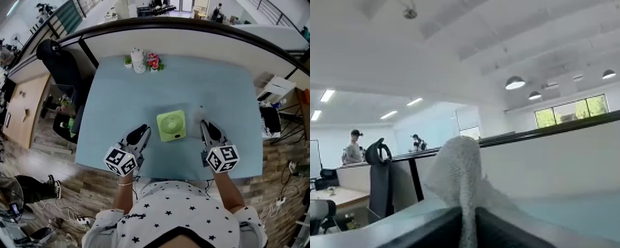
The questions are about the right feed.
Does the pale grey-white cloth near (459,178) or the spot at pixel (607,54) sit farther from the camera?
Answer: spot at pixel (607,54)
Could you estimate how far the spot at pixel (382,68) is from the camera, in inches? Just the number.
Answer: 106.4
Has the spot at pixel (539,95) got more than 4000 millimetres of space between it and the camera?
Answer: yes
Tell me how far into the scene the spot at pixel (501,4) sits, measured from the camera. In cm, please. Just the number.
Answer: 300.0
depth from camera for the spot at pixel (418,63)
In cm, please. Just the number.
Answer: 340.1
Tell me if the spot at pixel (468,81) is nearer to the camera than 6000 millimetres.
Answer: yes
